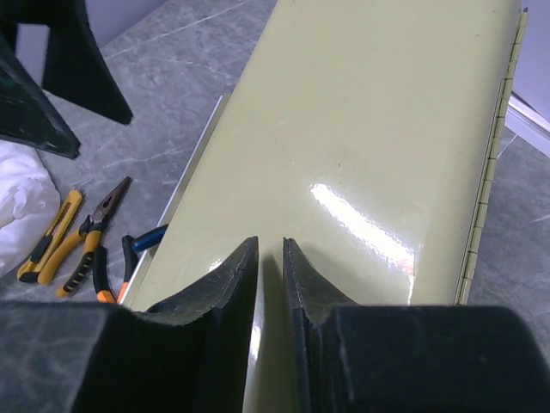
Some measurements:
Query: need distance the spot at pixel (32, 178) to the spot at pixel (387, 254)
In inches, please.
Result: 19.3 in
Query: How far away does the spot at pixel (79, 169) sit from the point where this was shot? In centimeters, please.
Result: 47.5 cm
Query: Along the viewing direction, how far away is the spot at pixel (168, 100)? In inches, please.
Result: 19.0 in
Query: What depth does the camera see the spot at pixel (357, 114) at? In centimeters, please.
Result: 16.6 cm
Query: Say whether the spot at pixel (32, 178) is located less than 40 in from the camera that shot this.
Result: Yes
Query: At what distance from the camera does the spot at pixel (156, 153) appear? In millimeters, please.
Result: 450 mm
